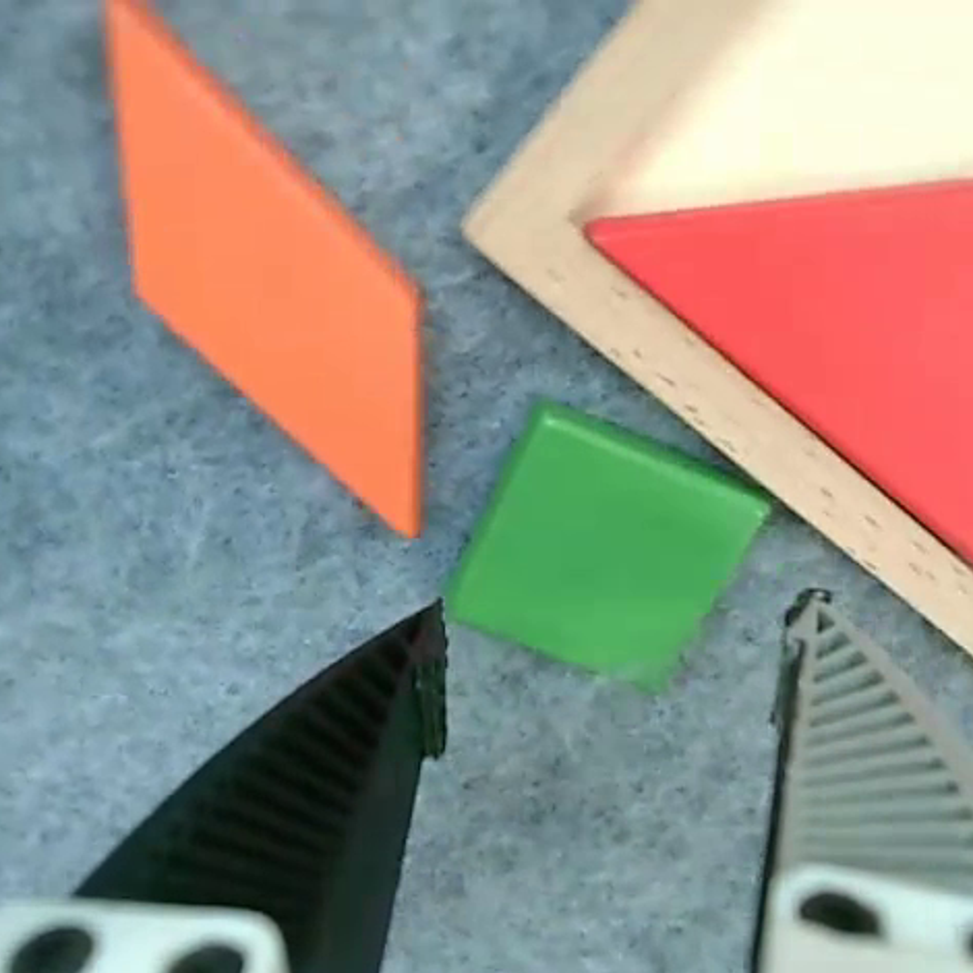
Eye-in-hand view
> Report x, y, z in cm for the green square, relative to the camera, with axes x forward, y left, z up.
[13.3, -1.6, -0.7]
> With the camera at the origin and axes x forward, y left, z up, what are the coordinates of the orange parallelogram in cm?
[11.5, 2.9, 2.9]
